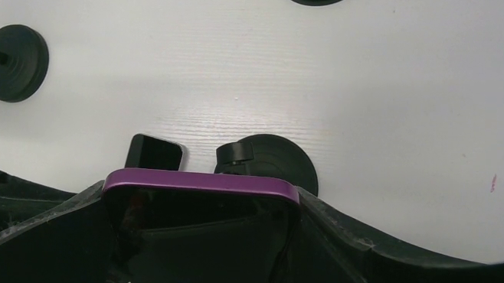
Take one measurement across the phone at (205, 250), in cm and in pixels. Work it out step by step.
Physical size ≈ 6.6 cm
Opposite edges: (118, 244), (286, 256)
Apparent size = √((286 − 118)² + (256 − 244)²) = 168 px
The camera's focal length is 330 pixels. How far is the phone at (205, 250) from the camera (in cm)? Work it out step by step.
Depth = focal length × physical size ÷ apparent size = 330 × 6.6 ÷ 168 = 13.0 cm
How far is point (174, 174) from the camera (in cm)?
11.4
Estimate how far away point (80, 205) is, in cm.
10.8
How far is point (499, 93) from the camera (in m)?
0.311
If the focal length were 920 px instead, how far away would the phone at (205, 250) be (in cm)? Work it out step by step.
Depth = focal length × physical size ÷ apparent size = 920 × 6.6 ÷ 168 = 36.1 cm
